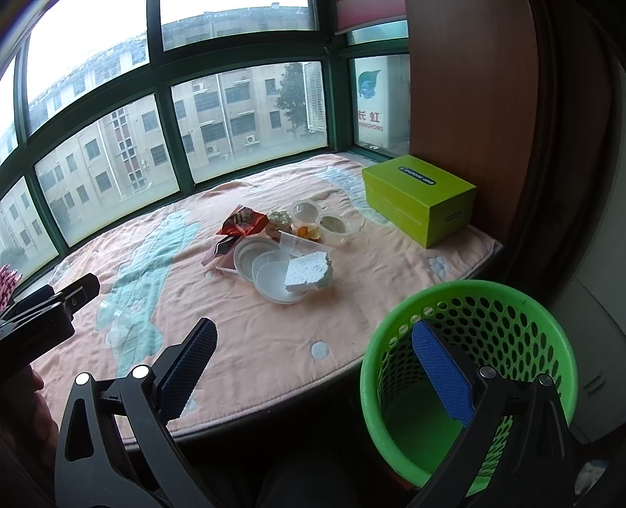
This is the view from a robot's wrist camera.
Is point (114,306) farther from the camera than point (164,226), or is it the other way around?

point (164,226)

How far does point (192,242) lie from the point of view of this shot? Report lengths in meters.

0.505m

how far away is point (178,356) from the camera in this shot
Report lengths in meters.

0.074m

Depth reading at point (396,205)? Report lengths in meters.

0.436m

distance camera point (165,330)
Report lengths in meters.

0.315m

